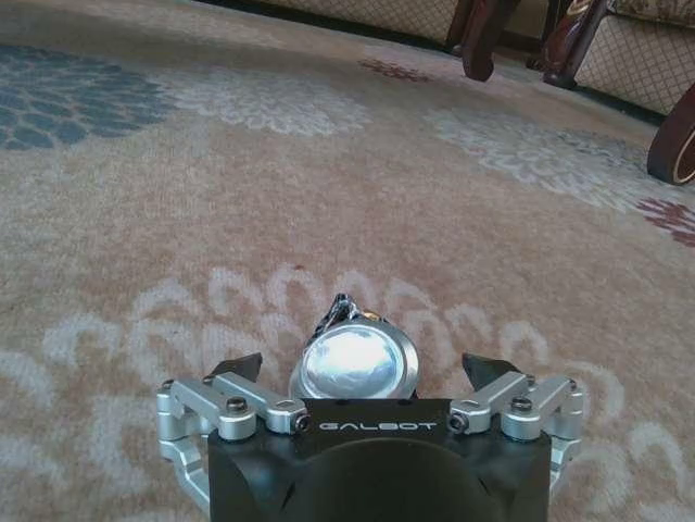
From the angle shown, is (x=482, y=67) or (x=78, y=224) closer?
(x=78, y=224)

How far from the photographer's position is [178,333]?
0.783ft

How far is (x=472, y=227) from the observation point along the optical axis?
1.415ft

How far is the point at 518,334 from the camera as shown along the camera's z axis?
30.5 centimetres

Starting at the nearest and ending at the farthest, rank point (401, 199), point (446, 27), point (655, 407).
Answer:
point (655, 407)
point (401, 199)
point (446, 27)

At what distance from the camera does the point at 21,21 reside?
2.348ft

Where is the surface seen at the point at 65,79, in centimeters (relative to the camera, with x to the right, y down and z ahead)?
(-35.0, -23.3, 53.2)

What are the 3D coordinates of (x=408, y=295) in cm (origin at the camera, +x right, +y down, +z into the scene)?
(4.9, 2.3, 31.5)

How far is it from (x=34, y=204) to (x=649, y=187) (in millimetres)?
840

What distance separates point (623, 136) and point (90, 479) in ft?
4.038

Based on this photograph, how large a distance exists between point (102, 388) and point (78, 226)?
0.482 feet

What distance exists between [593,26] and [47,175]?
166.9cm

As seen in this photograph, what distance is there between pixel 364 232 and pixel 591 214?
13.53 inches

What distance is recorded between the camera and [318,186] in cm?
43.1

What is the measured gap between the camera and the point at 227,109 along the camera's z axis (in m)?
0.569

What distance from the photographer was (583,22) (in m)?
1.416

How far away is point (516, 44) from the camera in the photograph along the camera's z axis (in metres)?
2.631

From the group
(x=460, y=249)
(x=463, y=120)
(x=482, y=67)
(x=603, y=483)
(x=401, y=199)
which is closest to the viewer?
(x=603, y=483)

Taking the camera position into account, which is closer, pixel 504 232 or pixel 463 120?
pixel 504 232

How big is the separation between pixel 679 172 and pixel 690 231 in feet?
0.746

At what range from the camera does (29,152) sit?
0.366 meters

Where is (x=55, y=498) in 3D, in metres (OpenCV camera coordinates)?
(-0.109, 0.089, 0.160)

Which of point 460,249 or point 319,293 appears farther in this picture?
point 460,249
